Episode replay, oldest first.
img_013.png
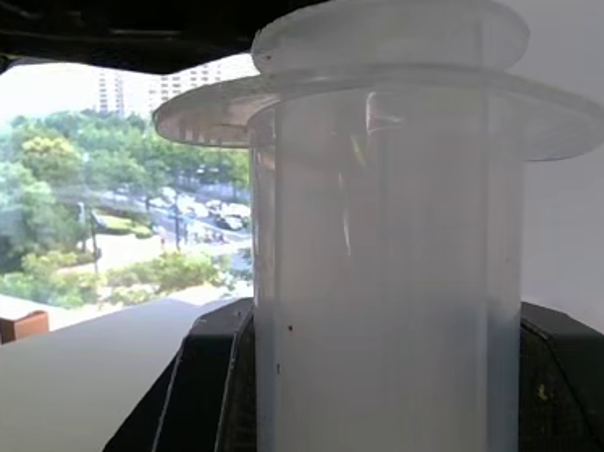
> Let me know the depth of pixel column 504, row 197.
From where the picture was taken, pixel column 504, row 197 is about 0.080 metres away.
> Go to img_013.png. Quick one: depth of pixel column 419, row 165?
The camera's distance to pixel column 419, row 165 comes out to 0.076 metres.
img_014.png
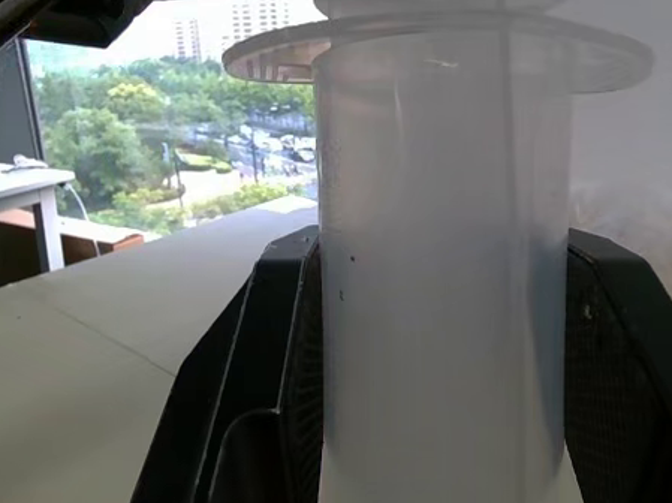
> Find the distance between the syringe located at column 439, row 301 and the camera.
The picture puts the syringe located at column 439, row 301 at a depth of 0.077 metres.
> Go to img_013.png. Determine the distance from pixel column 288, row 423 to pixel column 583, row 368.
distance from pixel column 288, row 423 to pixel column 583, row 368 is roughly 0.036 metres
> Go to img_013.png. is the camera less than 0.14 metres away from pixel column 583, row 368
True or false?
True.
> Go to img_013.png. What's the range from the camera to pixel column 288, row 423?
The z-distance from the camera to pixel column 288, row 423 is 0.081 metres.
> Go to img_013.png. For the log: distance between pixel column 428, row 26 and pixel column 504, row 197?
The segment joining pixel column 428, row 26 and pixel column 504, row 197 has a length of 0.022 metres.
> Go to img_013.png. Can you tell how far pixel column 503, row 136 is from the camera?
From the look of it, pixel column 503, row 136 is 0.080 metres from the camera.
